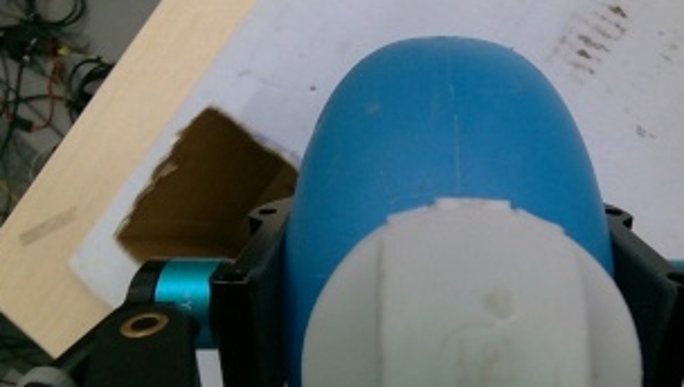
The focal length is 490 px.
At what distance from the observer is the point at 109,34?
1.281 meters

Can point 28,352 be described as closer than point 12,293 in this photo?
No

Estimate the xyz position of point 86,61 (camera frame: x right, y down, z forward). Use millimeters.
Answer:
(-614, -317, 1262)

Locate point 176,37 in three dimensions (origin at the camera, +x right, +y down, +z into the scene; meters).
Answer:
(-0.156, -0.149, 0.491)

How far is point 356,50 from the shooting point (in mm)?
440

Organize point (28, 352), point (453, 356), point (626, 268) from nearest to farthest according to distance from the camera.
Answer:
point (453, 356) < point (626, 268) < point (28, 352)

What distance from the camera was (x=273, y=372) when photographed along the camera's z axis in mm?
87

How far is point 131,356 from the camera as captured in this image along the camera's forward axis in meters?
0.065

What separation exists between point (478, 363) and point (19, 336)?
134.1cm

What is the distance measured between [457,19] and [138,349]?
0.415 metres

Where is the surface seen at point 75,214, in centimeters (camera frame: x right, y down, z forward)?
(-25.5, 2.1, 49.5)

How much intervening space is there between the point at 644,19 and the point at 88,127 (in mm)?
517

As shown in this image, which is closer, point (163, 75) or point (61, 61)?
point (163, 75)

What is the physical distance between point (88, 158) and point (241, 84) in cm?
17.3

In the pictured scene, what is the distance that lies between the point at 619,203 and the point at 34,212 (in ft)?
1.784

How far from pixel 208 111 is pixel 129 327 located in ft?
0.745

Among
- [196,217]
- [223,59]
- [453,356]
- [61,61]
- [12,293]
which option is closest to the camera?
[453,356]

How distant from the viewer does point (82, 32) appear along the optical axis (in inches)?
50.78

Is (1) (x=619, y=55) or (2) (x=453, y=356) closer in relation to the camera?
(2) (x=453, y=356)

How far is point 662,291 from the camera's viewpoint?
0.073 meters

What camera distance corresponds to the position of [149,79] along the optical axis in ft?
1.614

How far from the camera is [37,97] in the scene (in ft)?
4.174

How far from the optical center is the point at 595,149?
388 mm
